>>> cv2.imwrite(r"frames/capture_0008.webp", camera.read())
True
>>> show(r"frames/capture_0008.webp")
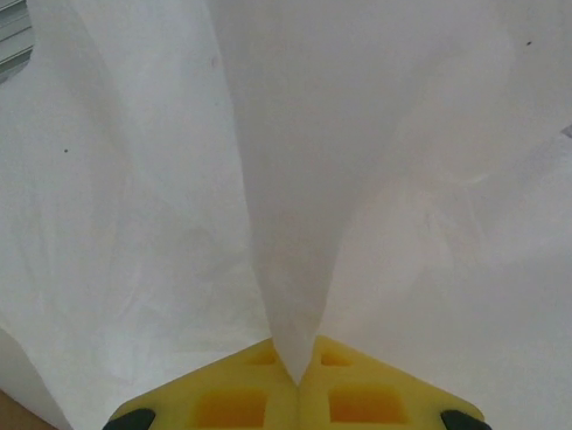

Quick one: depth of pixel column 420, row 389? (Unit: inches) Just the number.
2.7
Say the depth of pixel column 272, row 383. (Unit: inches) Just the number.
2.8
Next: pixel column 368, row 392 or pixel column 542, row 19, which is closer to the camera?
pixel column 368, row 392
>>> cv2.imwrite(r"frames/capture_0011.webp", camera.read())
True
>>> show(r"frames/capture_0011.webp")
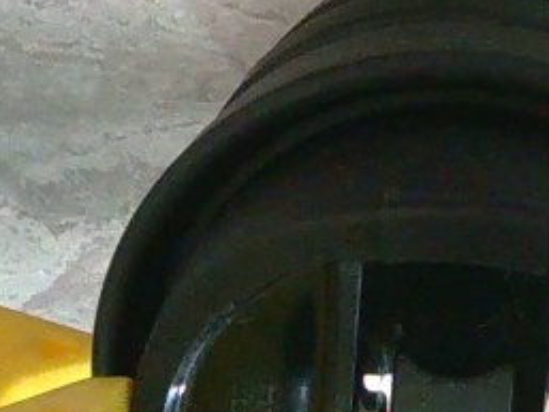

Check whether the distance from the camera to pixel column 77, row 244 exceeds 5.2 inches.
Yes
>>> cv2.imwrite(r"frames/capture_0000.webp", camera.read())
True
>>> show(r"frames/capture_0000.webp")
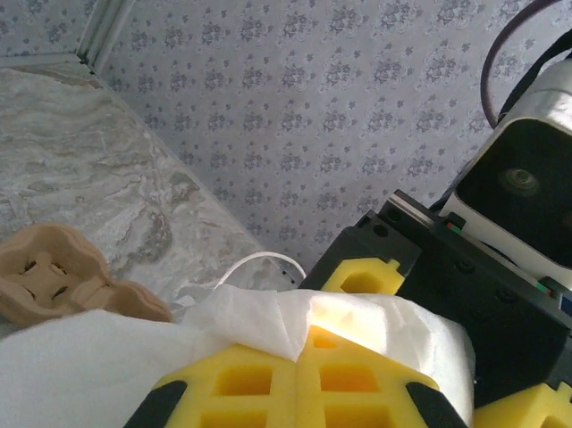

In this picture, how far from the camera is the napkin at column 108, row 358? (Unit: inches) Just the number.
3.9
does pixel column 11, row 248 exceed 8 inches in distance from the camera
Yes
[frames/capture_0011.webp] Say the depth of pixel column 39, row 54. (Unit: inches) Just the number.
8.8
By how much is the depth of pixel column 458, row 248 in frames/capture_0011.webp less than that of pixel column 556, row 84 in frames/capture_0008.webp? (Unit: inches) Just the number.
7.3
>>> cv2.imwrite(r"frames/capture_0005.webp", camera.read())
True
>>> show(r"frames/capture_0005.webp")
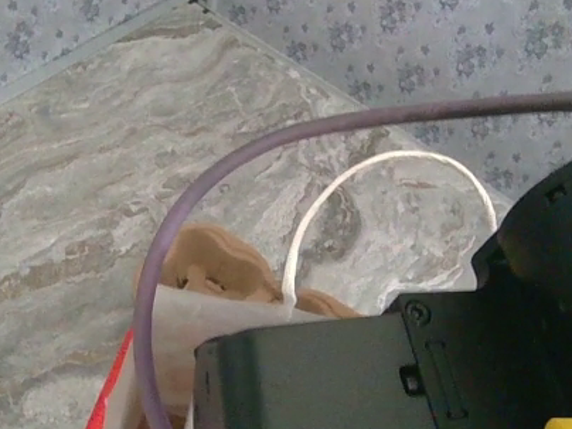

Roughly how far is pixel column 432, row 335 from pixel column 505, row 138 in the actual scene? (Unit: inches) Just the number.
26.0
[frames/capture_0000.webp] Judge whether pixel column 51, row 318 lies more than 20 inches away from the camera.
No
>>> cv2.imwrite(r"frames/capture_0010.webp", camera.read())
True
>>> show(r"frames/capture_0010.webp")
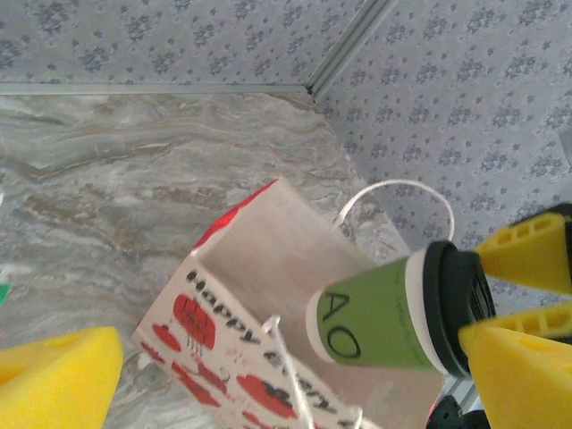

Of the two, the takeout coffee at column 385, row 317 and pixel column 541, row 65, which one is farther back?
pixel column 541, row 65
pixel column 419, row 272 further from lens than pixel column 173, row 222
No
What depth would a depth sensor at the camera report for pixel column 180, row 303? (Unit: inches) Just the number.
10.8
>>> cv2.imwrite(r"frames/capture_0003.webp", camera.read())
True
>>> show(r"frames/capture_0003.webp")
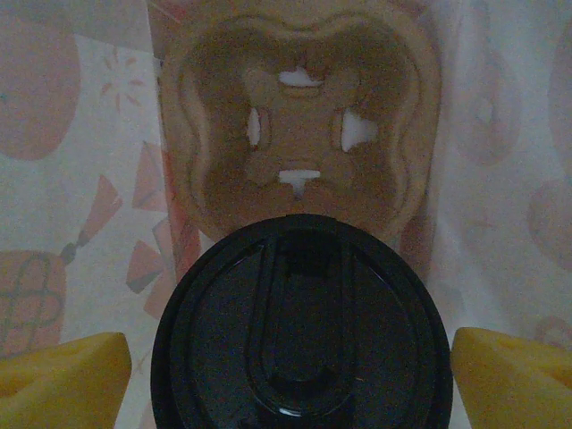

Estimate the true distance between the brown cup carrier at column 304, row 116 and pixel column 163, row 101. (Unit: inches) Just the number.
2.9
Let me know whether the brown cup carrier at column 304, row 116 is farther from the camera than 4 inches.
Yes
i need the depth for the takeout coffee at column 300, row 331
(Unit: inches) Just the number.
3.7
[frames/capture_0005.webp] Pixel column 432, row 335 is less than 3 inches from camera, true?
No
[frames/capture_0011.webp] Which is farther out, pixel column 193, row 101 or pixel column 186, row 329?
pixel column 193, row 101
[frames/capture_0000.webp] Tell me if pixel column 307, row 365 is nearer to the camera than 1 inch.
No
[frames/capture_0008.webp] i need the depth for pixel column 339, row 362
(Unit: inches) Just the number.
3.1
